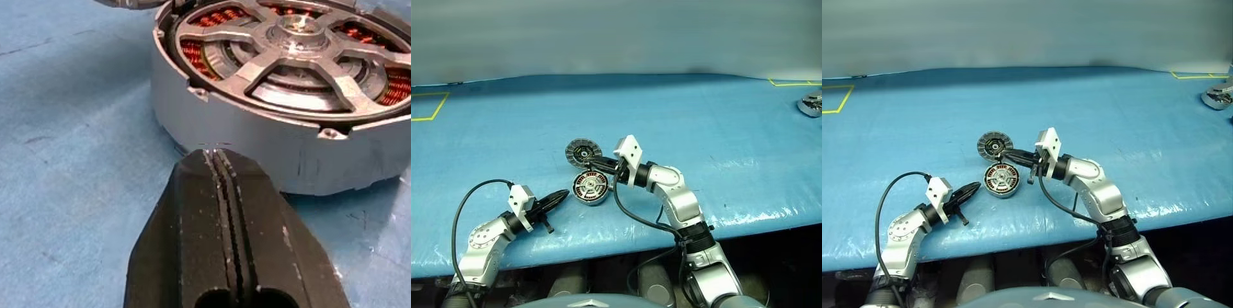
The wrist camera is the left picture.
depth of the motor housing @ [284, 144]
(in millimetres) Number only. 113
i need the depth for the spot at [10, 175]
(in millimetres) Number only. 124
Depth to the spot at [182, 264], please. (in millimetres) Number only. 62
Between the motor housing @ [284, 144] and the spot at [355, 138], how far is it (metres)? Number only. 0.018
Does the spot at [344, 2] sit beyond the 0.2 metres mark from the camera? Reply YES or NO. NO
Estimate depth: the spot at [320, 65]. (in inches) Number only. 5.2
